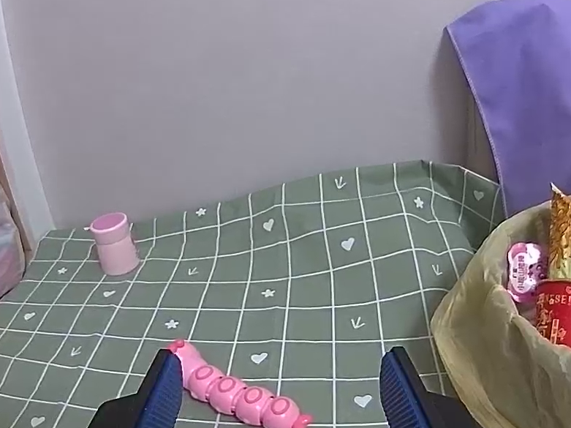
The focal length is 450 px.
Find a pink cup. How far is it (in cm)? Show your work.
Position in the image: (118, 258)
Endpoints: (106, 213), (123, 274)
Size in the image = √((123 − 106)² + (274 − 213)²) = 63 px
True size ≈ 8.0 cm
Distance from the camera = focal length × true size ÷ size in the image = 450 × 8.0 ÷ 63 = 57.1 cm
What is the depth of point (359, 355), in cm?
40.9
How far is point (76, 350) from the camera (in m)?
0.437
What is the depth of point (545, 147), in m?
0.417
